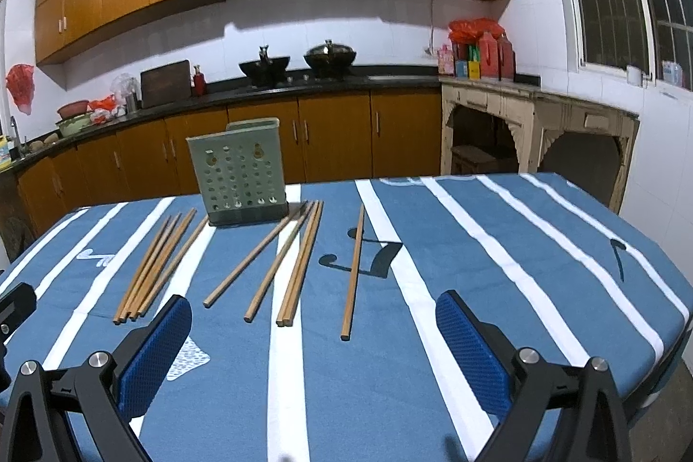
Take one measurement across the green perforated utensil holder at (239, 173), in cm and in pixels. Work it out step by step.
Physical size ≈ 13.3 cm
Opposite edges: (196, 178), (283, 168)
Apparent size = √((283 - 196)² + (178 - 168)²) = 88 px
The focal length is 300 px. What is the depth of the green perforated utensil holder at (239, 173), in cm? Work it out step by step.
Depth = focal length · physical size / apparent size = 300 · 13.3 / 88 = 45.3 cm
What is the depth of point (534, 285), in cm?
26.1
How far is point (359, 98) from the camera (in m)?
1.473
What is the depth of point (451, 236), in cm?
37.5
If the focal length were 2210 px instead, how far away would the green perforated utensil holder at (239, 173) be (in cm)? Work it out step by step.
Depth = focal length · physical size / apparent size = 2210 · 13.3 / 88 = 334.0 cm
